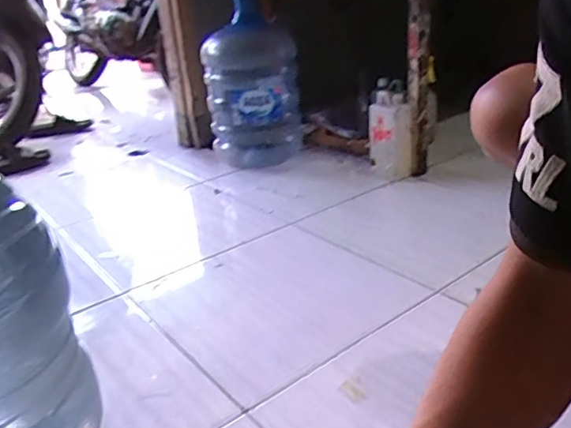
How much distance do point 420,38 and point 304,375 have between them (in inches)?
32.48

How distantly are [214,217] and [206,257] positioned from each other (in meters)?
0.21

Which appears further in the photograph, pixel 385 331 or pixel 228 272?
pixel 228 272

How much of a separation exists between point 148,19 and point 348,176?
1.30m

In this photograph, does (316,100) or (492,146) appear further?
(316,100)

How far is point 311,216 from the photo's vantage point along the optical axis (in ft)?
3.88

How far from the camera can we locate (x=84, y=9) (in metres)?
2.27

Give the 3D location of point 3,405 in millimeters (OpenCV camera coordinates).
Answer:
(-257, 175, 490)

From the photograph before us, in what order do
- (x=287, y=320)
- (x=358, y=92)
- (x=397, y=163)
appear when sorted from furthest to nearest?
(x=358, y=92) > (x=397, y=163) > (x=287, y=320)

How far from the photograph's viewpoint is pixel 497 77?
0.55 m

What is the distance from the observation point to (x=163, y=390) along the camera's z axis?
723mm

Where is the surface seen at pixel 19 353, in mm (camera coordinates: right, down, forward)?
(-244, 128, 493)

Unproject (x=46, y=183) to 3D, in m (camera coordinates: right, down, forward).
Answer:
(-0.620, -0.079, 1.392)

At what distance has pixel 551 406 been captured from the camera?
1.161 ft

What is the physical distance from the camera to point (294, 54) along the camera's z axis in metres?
1.50

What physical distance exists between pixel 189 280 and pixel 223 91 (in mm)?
622

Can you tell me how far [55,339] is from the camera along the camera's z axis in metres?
0.54

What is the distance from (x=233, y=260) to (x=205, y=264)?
0.176 feet

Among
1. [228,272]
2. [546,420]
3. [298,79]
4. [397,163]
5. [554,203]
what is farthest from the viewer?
[298,79]

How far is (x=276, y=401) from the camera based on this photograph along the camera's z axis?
693mm

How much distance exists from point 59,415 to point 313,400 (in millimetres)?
311

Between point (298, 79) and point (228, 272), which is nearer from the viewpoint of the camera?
point (228, 272)

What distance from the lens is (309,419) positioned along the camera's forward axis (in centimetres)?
67.0
